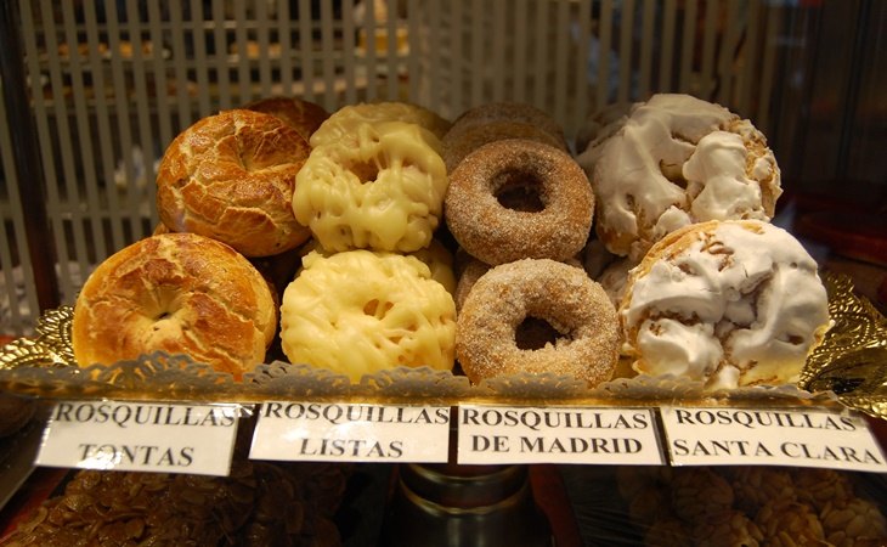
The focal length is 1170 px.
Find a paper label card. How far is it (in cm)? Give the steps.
Position in the image: (140, 438)
Endpoints: (45, 435), (232, 438)
Size in the image = sqrt((232 - 45)^2 + (438 - 435)^2) = 187 px
Physical size ≈ 8.0 cm
Depth = focal length * physical size / size in the image = 1170 * 8.0 / 187 = 50.1 cm
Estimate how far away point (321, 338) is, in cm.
55.6
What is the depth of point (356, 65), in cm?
69.2
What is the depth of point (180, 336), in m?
0.552
